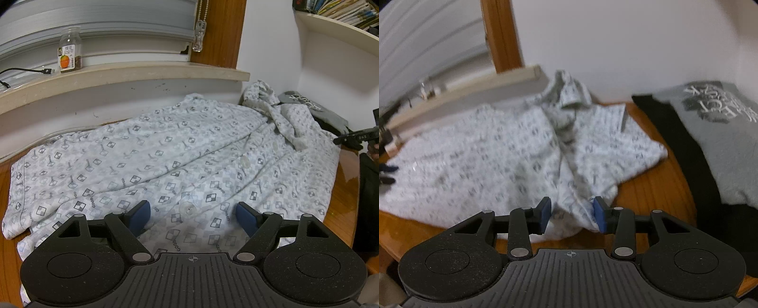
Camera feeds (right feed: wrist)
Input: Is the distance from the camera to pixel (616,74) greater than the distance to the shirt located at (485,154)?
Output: Yep
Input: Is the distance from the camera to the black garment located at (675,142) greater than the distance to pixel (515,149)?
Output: Nope
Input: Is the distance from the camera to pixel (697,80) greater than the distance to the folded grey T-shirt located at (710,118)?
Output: Yep
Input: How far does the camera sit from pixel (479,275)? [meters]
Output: ~0.039 meters
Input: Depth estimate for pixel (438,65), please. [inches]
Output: ~15.9 inches
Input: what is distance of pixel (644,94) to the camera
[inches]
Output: ~13.8 inches
